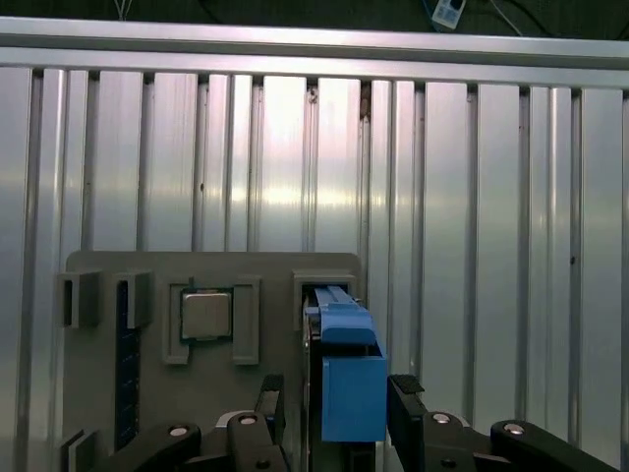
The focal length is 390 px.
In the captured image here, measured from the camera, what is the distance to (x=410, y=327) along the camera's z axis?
0.932 ft

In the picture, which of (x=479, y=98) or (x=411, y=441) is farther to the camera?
(x=479, y=98)

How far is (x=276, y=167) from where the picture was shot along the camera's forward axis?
0.934ft

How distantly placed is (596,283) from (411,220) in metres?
0.147

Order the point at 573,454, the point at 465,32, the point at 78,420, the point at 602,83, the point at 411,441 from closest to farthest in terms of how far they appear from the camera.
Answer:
the point at 573,454 < the point at 411,441 < the point at 78,420 < the point at 602,83 < the point at 465,32

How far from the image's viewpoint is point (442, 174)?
0.288 m

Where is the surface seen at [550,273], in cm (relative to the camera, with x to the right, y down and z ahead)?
(17.8, 2.5, 28.9)

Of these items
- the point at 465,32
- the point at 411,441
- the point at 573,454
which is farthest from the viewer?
the point at 465,32

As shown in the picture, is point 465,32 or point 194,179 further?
point 465,32

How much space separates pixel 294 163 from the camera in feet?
0.935

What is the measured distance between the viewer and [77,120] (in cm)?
28.2

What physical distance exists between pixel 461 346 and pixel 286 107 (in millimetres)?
217

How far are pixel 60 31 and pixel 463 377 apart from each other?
38.7 centimetres

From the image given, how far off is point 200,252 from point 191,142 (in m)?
0.081

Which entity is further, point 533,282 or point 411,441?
point 533,282

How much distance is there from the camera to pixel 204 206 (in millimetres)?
283

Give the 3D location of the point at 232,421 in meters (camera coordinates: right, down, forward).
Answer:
(-0.022, 0.051, 0.109)

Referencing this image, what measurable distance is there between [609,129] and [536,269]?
0.121 meters

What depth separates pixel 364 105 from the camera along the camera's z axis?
29.1cm

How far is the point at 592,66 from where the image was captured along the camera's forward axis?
294 millimetres

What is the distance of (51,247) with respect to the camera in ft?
0.913

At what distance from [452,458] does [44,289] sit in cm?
29.2

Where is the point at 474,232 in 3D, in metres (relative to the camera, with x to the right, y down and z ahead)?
(0.120, -0.006, 0.288)
